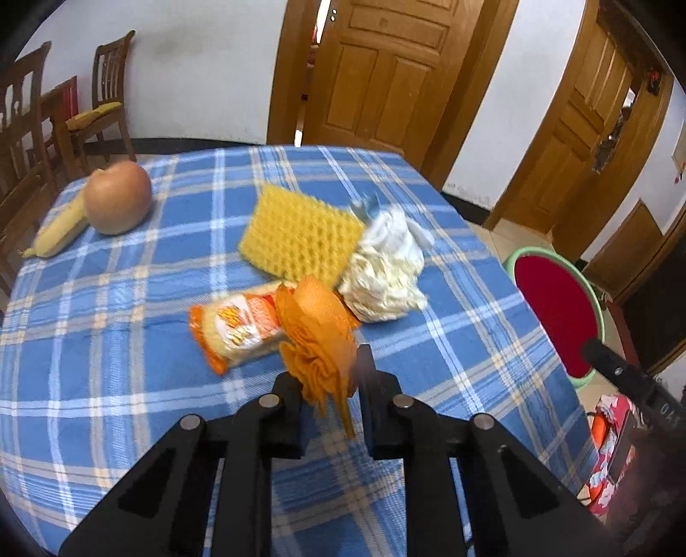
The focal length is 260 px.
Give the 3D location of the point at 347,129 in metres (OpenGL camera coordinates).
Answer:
(0.046, 0.934, -1.399)

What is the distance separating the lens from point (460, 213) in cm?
138.9

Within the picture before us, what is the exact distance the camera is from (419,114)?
1194 mm

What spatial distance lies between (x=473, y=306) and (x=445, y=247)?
0.07 meters

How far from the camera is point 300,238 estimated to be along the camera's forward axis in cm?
16.4

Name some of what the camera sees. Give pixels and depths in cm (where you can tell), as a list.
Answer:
- yellow foam net (301,233)
- crumpled orange net (319,337)
- blue checked table (128,325): 13.9 cm
- orange snack wrapper (233,327): 13.9 cm
- white cloth (396,233): 19.9 cm
- banana (58,233)

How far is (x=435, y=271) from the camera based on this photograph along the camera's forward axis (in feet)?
0.78

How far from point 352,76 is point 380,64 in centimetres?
18.0

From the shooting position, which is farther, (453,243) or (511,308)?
(453,243)

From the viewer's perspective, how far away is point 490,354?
0.19m

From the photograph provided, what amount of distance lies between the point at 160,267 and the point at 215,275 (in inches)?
1.95

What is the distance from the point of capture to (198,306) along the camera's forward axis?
15.3cm

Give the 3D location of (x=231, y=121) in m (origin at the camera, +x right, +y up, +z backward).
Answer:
(-0.584, 0.872, -1.135)

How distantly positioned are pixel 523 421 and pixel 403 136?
1.53 m

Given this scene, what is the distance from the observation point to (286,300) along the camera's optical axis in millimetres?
105

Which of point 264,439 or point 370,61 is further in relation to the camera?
point 370,61

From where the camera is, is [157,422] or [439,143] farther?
[439,143]

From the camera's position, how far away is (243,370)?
0.14 m
